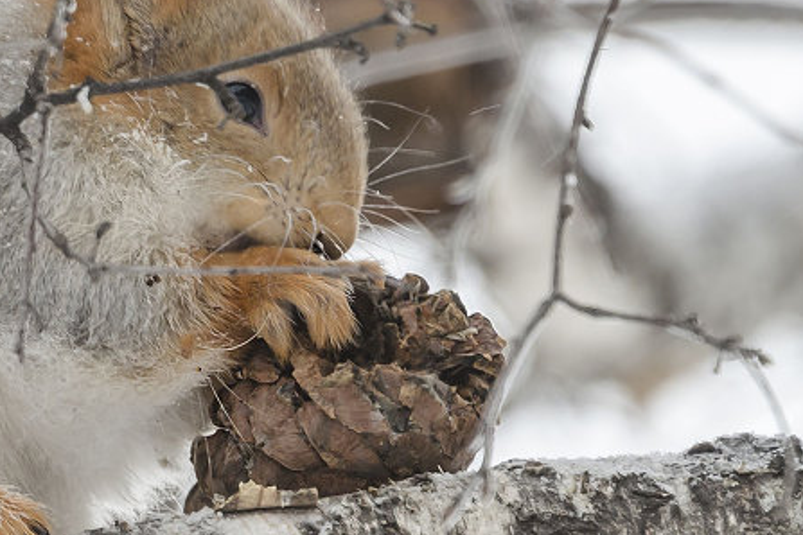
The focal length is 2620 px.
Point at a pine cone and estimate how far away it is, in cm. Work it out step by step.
Location: (356, 399)
Opposite edges: (196, 471), (500, 340)
Apparent size = √((500 - 196)² + (471 - 340)²) = 331 px
True size ≈ 5.4 cm
Depth = focal length · true size / apparent size = 2620 · 5.4 / 331 = 42.7 cm
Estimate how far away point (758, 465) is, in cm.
40.0
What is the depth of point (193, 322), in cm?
45.6
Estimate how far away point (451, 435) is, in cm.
42.2
